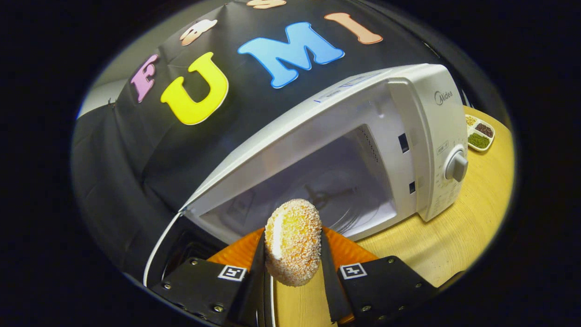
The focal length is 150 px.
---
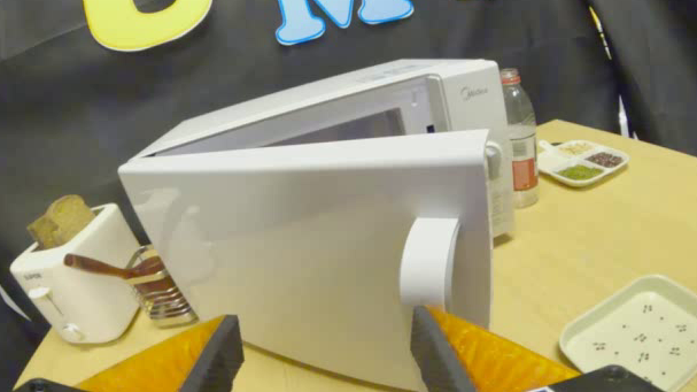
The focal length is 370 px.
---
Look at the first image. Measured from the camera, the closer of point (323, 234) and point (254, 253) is point (254, 253).
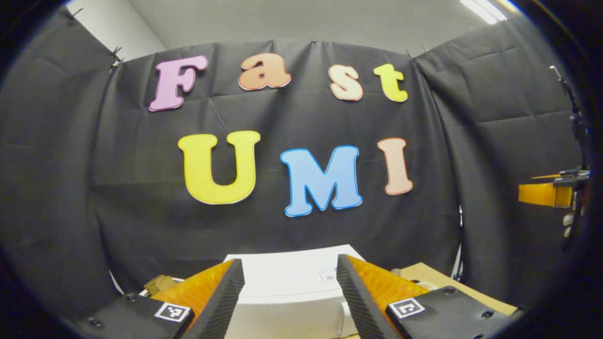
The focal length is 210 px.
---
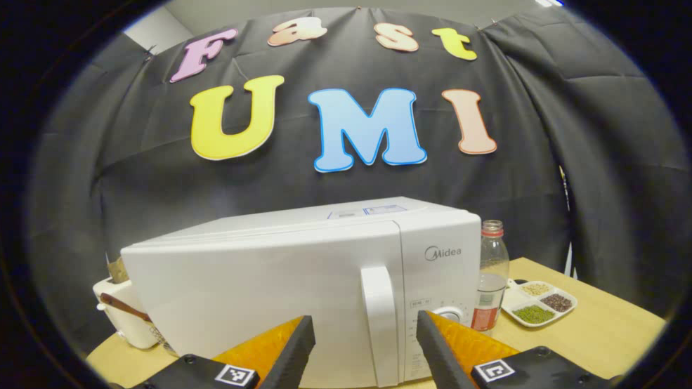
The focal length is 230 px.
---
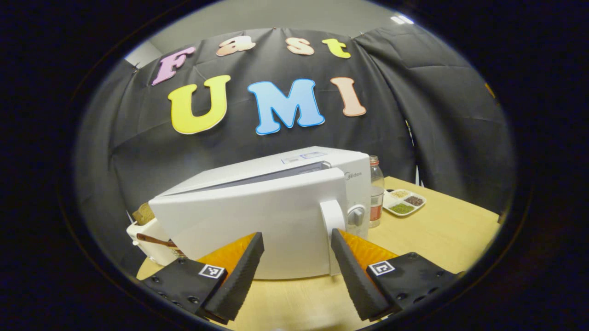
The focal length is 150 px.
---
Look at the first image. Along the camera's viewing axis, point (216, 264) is 2.4 inches out.
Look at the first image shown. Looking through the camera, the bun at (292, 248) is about 3.8 inches away.
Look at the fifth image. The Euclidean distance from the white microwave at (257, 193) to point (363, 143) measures 32.4 inches.
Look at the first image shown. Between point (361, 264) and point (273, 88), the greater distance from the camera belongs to point (273, 88).
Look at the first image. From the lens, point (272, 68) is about 17.4 inches away.
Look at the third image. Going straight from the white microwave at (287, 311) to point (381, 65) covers 59.4 inches.
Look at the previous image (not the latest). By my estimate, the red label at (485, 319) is 10.1 inches from the camera.
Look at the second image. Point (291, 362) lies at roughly 15.1 inches from the camera.
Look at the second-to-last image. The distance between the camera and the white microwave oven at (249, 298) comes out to 7.3 inches.
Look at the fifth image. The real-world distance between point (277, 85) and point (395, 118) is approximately 31.6 inches.
